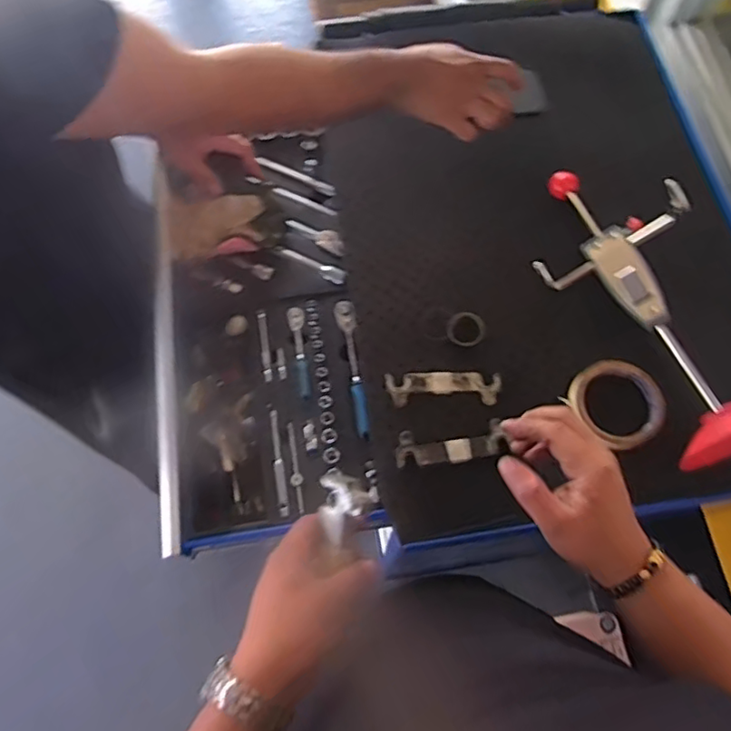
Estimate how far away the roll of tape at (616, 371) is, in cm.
62.5
